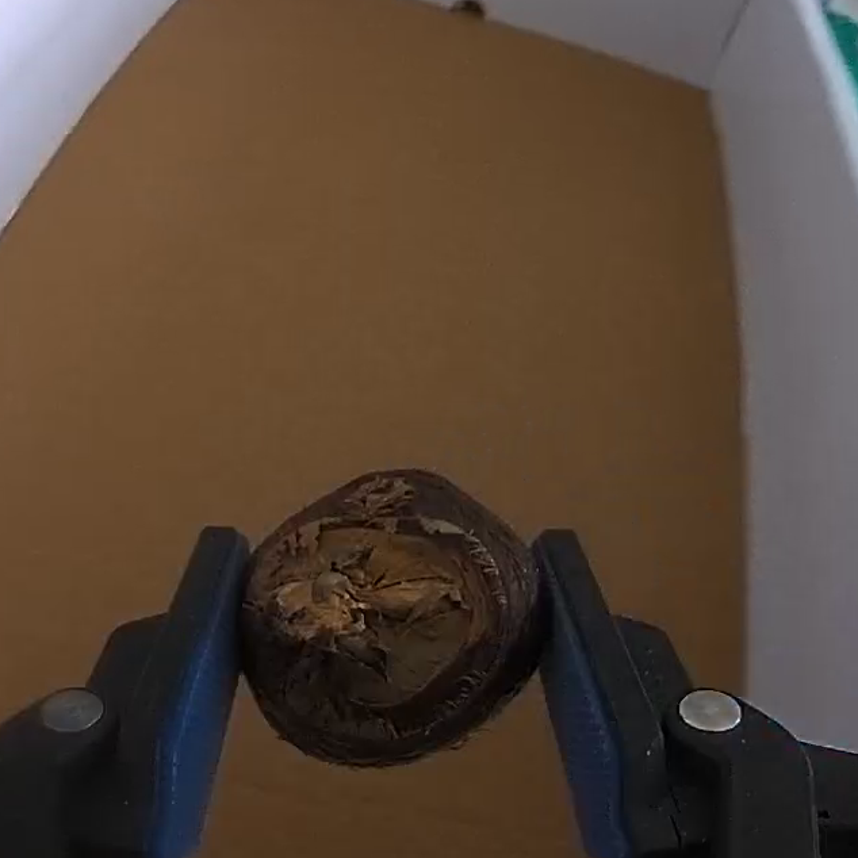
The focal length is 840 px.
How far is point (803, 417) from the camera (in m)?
0.254
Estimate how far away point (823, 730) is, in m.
0.185
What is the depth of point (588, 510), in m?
0.267
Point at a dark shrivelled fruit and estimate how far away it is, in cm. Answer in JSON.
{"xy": [390, 628], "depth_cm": 10.3}
